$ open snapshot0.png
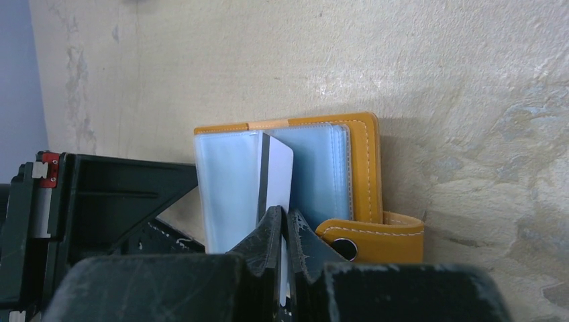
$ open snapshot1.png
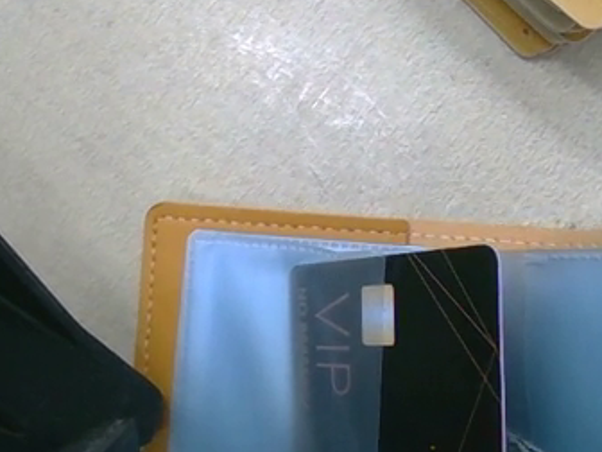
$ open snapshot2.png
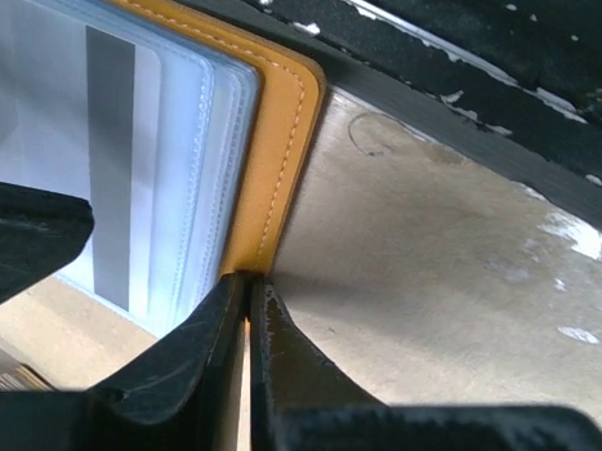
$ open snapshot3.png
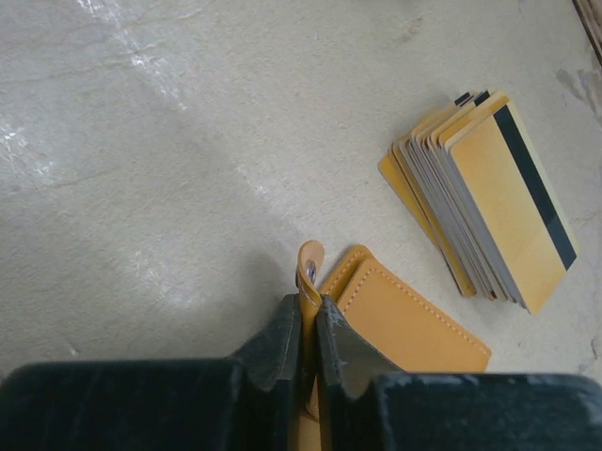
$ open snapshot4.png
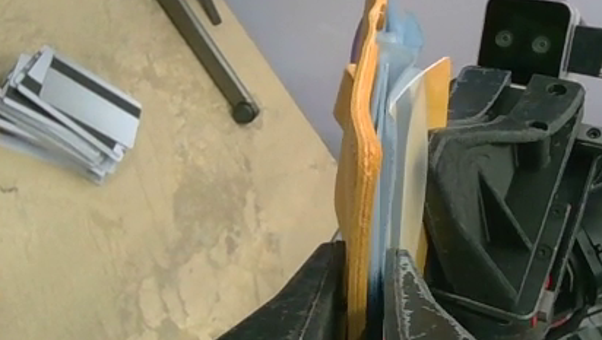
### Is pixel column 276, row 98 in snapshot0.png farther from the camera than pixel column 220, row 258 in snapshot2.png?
Yes

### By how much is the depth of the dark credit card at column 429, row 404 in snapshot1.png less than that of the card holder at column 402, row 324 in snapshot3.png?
4.2cm

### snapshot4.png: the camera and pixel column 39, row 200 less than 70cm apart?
Yes

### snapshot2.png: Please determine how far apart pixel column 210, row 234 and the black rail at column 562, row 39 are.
Approximately 8.8cm

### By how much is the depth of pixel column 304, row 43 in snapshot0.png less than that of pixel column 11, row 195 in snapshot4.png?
34.8cm

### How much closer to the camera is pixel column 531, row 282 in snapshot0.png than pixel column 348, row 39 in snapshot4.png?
74.0cm

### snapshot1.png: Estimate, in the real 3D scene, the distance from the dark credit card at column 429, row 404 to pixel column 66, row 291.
Approximately 10.0cm

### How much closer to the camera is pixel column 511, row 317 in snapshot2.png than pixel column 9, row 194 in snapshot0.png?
3.2cm

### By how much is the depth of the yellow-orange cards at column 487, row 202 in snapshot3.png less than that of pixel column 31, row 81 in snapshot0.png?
35.9cm

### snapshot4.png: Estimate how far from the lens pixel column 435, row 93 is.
Approximately 16.9cm

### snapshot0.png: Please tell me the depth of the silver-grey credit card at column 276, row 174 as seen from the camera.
Approximately 14.5cm

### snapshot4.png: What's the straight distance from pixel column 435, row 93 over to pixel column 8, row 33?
Approximately 49.6cm

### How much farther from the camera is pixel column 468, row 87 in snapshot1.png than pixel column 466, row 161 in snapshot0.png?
4.7cm

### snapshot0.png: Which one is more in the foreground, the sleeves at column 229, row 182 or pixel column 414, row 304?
Pixel column 414, row 304

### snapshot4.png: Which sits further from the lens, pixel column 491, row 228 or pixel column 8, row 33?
Pixel column 8, row 33

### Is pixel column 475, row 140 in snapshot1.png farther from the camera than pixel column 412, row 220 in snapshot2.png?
Yes

